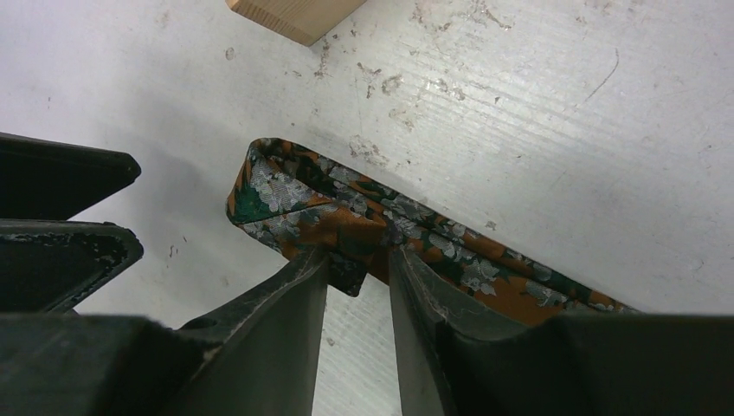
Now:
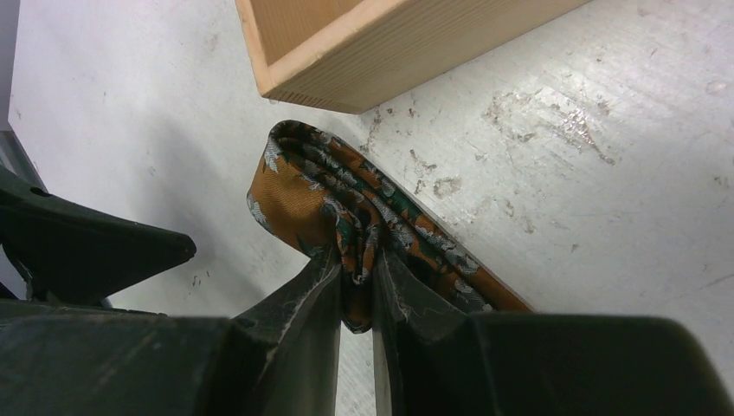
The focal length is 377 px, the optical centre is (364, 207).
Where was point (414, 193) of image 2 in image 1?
[366, 100]
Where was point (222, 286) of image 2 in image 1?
[201, 246]
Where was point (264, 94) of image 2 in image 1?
[233, 7]
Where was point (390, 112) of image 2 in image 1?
[336, 37]
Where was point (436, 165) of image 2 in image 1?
[381, 69]
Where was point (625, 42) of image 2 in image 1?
out of view
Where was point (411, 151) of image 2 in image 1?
[358, 64]
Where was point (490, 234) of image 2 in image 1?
[433, 111]
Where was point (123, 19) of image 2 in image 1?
[64, 22]
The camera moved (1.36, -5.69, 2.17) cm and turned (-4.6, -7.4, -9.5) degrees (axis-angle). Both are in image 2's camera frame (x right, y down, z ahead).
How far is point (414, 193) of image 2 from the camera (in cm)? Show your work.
Match in image 1: (366, 100)
Lens distortion: small
With the camera's turn undone = (366, 100) rotated by (4.6, 7.4, 9.5) degrees = (437, 71)
Disparity in y = 71 - 193 = -122 px
Pixels from centre = 71 - 207 = -136 px
Depth = (focal length * move down - pixels from centre * move ahead) / disparity = (377 * (-5.69) - (-136) * 2.17) / (-122) = (-2145.13 - (-295.12)) / (-122) = -1850.01 / (-122) = 15.2 cm
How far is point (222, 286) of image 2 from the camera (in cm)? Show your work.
Match in image 1: (201, 246)
Lens distortion: small
With the camera's turn undone = (201, 246) rotated by (4.6, 7.4, 9.5) degrees = (255, 192)
Disparity in y = 192 - 286 = -94 px
Pixels from centre = 192 - 207 = -15 px
Depth = (focal length * move down - pixels from centre * move ahead) / disparity = (377 * (-5.69) - (-15) * 2.17) / (-94) = (-2145.13 - (-32.55)) / (-94) = -2112.58 / (-94) = 22.5 cm
